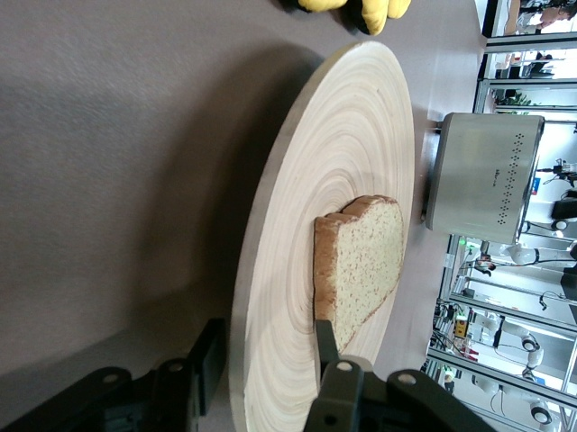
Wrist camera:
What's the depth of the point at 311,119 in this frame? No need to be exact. roughly 18 cm
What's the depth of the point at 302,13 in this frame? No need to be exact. roughly 22 cm
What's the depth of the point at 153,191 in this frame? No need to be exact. roughly 15 cm
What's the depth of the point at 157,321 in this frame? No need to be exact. roughly 16 cm
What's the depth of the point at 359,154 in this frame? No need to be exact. roughly 29 cm
